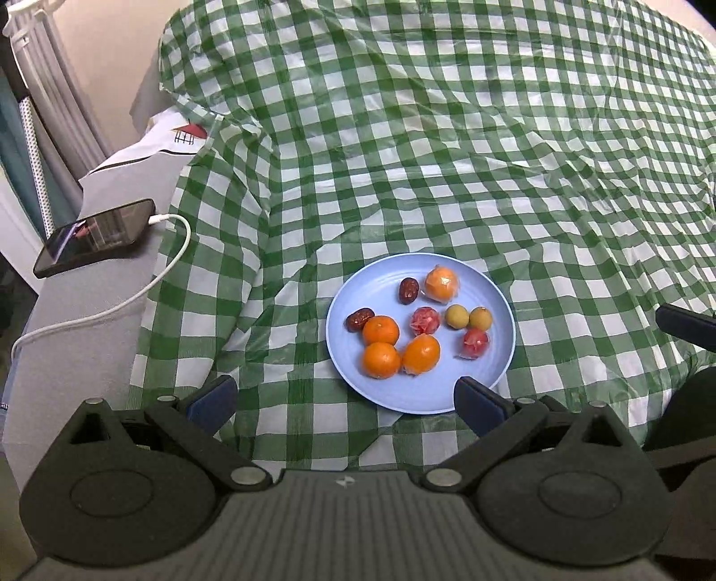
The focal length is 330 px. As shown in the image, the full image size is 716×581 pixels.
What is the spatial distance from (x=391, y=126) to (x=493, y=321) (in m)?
0.413

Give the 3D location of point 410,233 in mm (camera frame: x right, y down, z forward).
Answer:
(87, -90, 450)

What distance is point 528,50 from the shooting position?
46.9 centimetres

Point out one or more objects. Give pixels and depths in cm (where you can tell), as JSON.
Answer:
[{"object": "light blue plate", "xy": [421, 402], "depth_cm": 30.0}, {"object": "white cable", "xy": [136, 296]}, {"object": "green checked tablecloth", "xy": [448, 157], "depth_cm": 53.2}, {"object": "phone", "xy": [96, 237], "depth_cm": 26.9}]

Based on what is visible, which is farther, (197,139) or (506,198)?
(506,198)

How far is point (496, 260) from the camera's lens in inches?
15.58

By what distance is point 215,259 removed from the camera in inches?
13.65

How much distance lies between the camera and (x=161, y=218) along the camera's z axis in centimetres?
28.7

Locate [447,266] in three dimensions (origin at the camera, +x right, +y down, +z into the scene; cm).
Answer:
(11.9, -3.8, 38.5)

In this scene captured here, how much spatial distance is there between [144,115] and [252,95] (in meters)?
0.271

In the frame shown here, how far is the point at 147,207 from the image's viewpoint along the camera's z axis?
293mm

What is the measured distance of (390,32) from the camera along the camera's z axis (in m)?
0.471

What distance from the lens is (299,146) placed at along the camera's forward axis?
574mm

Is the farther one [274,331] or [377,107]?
[377,107]

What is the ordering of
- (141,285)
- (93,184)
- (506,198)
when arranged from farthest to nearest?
(506,198), (93,184), (141,285)

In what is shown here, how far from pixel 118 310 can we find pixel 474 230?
1.435 ft

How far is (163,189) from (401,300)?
0.320 m

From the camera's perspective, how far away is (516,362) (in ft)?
1.034
